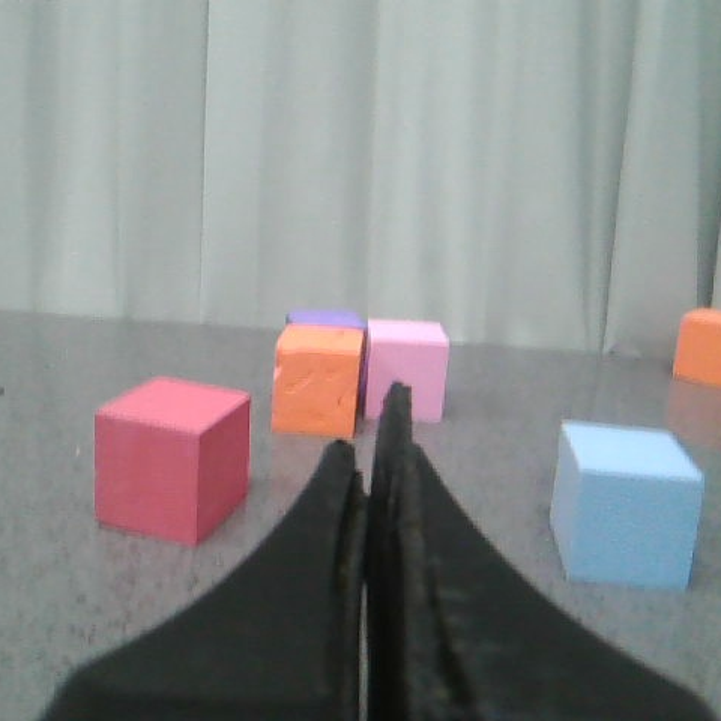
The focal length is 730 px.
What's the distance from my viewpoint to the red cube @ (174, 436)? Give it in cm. 36
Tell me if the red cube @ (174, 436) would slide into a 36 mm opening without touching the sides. No
